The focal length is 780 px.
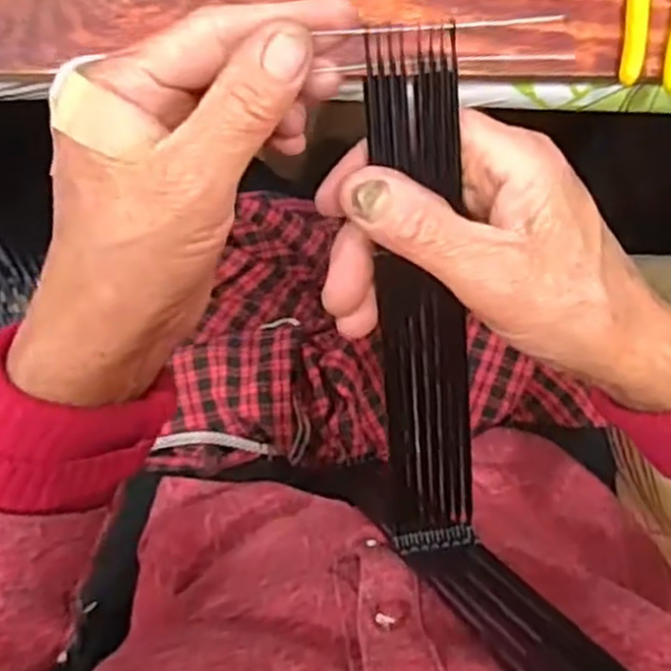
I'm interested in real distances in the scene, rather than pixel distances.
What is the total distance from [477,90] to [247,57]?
234 mm

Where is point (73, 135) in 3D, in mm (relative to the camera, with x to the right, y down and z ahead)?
(-80, -62, 243)

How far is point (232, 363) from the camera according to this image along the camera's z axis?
555 mm

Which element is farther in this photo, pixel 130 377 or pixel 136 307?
pixel 130 377

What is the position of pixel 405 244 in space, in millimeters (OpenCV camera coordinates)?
(24, -31, 259)

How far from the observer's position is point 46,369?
0.841ft

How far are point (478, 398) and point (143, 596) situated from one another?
239mm

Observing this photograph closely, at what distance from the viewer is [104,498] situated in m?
0.301

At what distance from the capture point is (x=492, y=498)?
1.708 feet

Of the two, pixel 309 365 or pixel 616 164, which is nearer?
pixel 309 365

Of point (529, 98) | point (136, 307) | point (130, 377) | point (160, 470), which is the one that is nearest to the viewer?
point (136, 307)

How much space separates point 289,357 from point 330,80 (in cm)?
31.0

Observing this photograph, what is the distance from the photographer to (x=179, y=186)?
229mm

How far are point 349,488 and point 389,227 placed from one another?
360mm

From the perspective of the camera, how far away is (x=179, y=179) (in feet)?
0.754

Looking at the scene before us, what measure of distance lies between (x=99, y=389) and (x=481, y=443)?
0.353m

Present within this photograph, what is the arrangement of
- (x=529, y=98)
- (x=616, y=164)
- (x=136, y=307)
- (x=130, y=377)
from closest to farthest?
(x=136, y=307) → (x=130, y=377) → (x=529, y=98) → (x=616, y=164)

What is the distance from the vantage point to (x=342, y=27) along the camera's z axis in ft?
0.800

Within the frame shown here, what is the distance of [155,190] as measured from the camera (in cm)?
23.2

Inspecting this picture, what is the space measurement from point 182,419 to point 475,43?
1.023ft

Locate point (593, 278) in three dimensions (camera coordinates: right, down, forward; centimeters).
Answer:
(8.6, -1.9, 25.3)

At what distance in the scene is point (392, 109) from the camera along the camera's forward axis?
0.840 ft

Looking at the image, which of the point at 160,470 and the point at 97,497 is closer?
the point at 97,497
